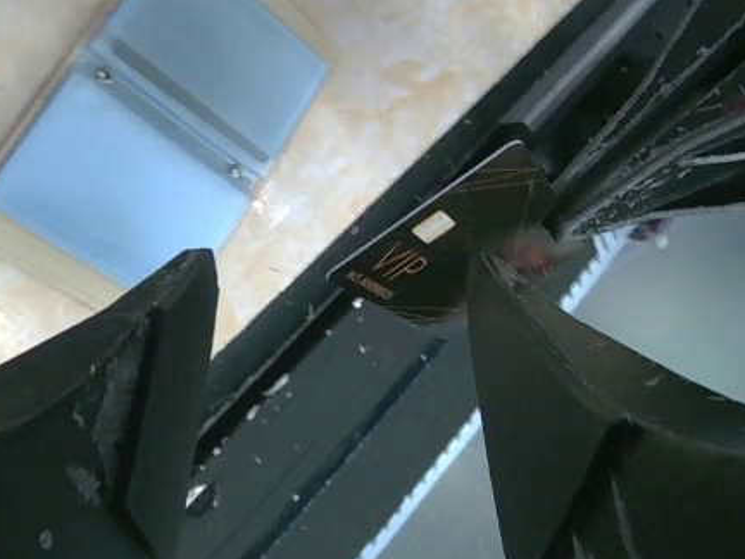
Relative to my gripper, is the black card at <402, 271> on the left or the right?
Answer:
Should be right.
